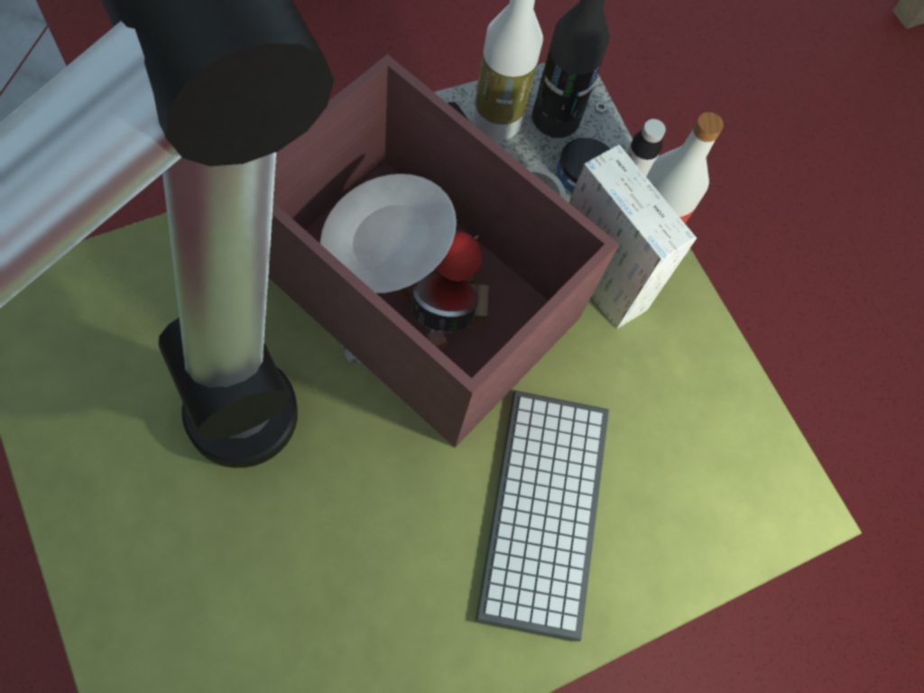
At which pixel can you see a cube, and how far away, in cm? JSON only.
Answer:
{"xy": [438, 339], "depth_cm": 123.0}

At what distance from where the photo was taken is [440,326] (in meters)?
1.162

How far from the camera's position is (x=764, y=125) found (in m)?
2.267

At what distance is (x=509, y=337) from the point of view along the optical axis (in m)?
1.265

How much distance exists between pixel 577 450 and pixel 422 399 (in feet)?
0.711

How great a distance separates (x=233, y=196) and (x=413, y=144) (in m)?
0.613

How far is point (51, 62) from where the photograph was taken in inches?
79.60

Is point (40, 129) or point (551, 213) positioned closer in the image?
point (40, 129)

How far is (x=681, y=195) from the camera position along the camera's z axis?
1148mm

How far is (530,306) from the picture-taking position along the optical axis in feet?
4.216

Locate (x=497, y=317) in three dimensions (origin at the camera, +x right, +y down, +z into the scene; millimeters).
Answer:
(49, -41, 1274)

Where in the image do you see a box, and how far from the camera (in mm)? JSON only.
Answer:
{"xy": [635, 231], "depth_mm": 1108}

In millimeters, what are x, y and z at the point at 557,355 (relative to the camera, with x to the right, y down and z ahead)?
(131, 12, 1265)

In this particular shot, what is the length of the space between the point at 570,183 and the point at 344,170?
33.1cm

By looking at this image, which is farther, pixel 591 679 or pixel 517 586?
pixel 591 679

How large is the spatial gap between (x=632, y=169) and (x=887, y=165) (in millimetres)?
1419

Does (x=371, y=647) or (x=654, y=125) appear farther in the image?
(x=654, y=125)

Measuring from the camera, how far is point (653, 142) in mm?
1288

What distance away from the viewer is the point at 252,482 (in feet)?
3.805
